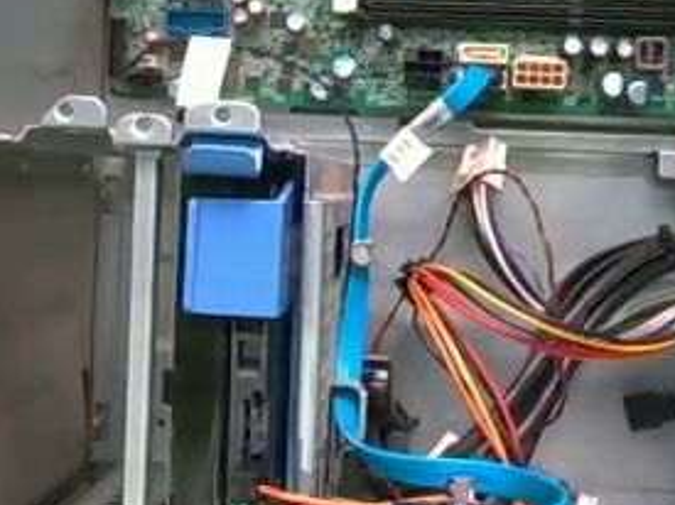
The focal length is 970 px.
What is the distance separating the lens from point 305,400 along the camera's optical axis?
229 mm

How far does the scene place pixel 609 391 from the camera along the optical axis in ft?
1.193

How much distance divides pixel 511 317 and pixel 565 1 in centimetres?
12.0

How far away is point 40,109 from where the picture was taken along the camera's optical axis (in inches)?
12.37

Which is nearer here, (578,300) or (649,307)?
(578,300)

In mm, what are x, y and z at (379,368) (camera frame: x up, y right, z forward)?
(-39, 15, 335)

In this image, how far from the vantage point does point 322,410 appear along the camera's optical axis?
9.83 inches

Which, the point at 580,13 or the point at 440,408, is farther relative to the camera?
the point at 440,408

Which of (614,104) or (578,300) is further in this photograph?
(614,104)

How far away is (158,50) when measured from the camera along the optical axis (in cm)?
35.5

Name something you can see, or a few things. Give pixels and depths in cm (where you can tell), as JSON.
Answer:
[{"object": "blue data cable", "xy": [354, 315]}, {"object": "disk", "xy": [249, 408], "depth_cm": 22.5}]

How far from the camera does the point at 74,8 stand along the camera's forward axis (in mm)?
334

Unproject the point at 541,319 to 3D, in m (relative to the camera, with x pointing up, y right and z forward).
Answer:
(-0.020, 0.060, 0.287)

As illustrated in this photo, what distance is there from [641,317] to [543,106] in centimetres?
8.3

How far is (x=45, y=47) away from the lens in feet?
1.033

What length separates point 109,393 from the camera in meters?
0.382

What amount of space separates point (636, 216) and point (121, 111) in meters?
0.196
